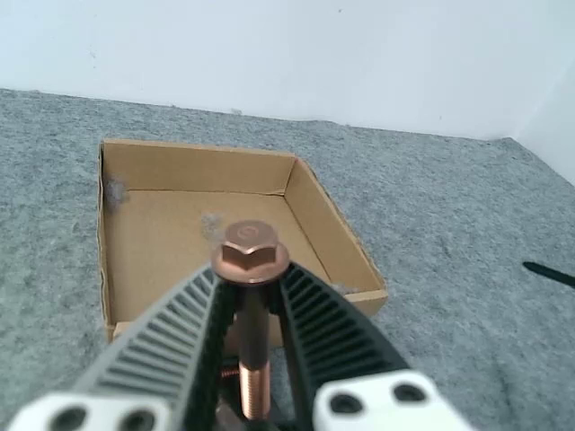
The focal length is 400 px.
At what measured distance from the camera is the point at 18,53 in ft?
1.11

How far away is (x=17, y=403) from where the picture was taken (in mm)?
166

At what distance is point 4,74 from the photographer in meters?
0.34

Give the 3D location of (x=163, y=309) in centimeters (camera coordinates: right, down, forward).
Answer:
(-3.0, 2.2, 9.8)

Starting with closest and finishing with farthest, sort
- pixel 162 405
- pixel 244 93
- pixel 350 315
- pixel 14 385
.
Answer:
1. pixel 162 405
2. pixel 350 315
3. pixel 14 385
4. pixel 244 93

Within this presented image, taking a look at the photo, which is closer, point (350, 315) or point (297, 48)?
point (350, 315)

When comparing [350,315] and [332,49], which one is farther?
[332,49]

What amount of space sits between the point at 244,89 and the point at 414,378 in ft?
1.29

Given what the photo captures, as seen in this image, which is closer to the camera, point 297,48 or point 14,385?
point 14,385

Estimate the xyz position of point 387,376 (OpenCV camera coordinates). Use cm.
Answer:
(1.9, 3.0, 7.8)

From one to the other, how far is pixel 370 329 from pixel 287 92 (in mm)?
396

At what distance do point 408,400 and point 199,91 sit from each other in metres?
0.39

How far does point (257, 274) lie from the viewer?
0.11 m

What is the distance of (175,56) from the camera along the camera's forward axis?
0.38m

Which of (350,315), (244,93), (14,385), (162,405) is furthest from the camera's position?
(244,93)

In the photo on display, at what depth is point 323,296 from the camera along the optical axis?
0.341ft

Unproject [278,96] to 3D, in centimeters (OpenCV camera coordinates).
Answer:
(-0.9, -13.6, 45.0)

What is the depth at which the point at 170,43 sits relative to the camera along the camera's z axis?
0.37 meters

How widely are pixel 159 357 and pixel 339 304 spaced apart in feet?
0.14

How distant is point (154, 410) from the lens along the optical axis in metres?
0.07

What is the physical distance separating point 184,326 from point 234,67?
1.185 ft

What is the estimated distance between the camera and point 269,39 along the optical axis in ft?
1.31

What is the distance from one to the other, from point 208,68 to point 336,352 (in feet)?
1.21
